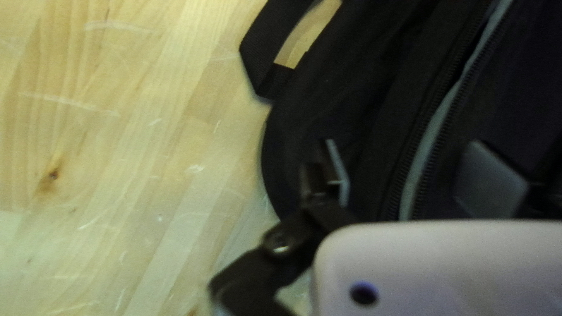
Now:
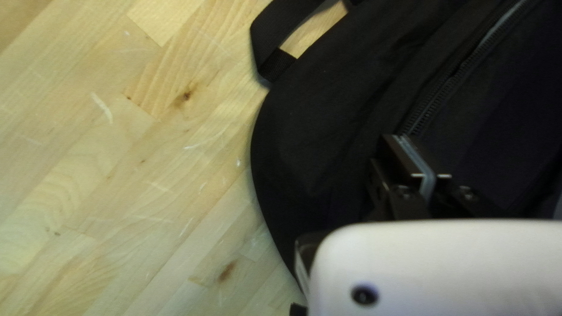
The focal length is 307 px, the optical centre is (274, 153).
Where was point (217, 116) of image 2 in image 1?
[108, 181]
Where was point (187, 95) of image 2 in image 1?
[54, 173]
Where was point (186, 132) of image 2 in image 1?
[73, 213]
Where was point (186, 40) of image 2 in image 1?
[19, 112]
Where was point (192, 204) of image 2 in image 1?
[118, 277]
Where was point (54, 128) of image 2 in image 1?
out of view
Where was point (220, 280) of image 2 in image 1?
out of view
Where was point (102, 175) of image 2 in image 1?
out of view
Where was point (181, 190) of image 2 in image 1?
[96, 269]
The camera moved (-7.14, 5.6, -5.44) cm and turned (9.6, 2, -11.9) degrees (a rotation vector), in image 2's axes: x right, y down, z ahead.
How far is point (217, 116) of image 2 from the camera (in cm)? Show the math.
In image 1: (108, 181)
Lens distortion: small
Without the rotation = (108, 181) rotated by (-9.6, -2, 11.9) degrees = (83, 197)
Parallax in x = 83 - 217 = -134 px
Pixels from centre = 83 - 274 = -191 px
Depth = (focal length · move right - pixels from centre · move ahead) / parallax = (307 · (-7.14) - (-191) · (-5.44)) / (-134) = (-2191.98 - 1039.04) / (-134) = -3231.02 / (-134) = 24.1 cm
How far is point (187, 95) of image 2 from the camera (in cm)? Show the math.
In image 1: (54, 173)
Lens distortion: small
Without the rotation = (54, 173) rotated by (-9.6, -2, 11.9) degrees = (30, 177)
Parallax in x = 30 - 187 = -157 px
Pixels from centre = 30 - 274 = -244 px
Depth = (focal length · move right - pixels from centre · move ahead) / parallax = (307 · (-7.14) - (-244) · (-5.44)) / (-157) = (-2191.98 - 1327.36) / (-157) = -3519.34 / (-157) = 22.4 cm
